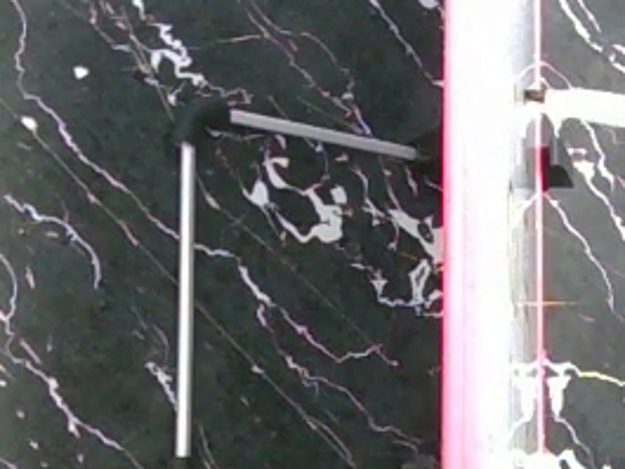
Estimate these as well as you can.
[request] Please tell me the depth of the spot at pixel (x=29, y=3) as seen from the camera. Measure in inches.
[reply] Roughly 14.6 in from the viewpoint.
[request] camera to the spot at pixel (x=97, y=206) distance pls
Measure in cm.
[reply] I'd say 36.5 cm.
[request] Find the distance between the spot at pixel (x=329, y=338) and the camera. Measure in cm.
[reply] That's 39.3 cm.
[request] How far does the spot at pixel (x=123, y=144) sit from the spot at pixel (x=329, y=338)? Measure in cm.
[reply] About 10.1 cm apart.
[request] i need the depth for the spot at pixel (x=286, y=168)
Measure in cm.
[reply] Looks like 40.2 cm.
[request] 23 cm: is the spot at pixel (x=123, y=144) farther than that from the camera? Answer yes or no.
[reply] yes
